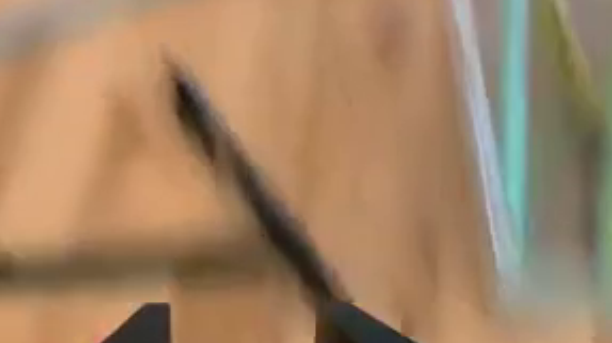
Prompt: Which one is farther, camera-wise: the spot at pixel column 359, row 54 or the spot at pixel column 173, row 290? Tell me briefly.
Response: The spot at pixel column 359, row 54 is the more distant one.

Prompt: What is the depth value of the spot at pixel column 465, row 186 (centimetres)? Tell me briefly.
Response: 25.2 centimetres from the camera.

Prompt: Could you check if the spot at pixel column 239, row 209 is closer to the camera than 61 centimetres? (yes/no)
Response: yes

Prompt: Estimate the real-world distance between the spot at pixel column 557, row 203 and the spot at pixel column 173, row 290. Measure in centimetres. Tell me briefly.
Response: Roughly 12.9 centimetres.

Prompt: How far off is the spot at pixel column 453, row 128 from whoever took this picture (centimetres)? Tell me briefly.
Response: 26.5 centimetres, roughly.

Prompt: Range to the spot at pixel column 314, row 139 (centimetres)? Tell me briefly.
Response: About 27.0 centimetres from the camera.

Prompt: How far into the scene is the spot at pixel column 557, row 203, counting from the camera (centimetres)? Tell me briefly.
Response: I'd estimate 24.0 centimetres.

